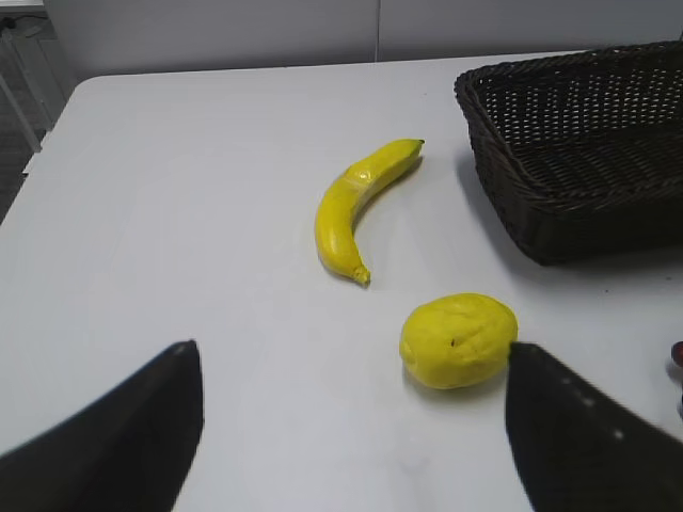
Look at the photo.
Suppose the picture is rotated 270 degrees counterclockwise. Is the lemon then in the top or bottom half? -> bottom
To approach the basket at (576, 159), should a gripper at the image's centre head left or right in the picture? -> right
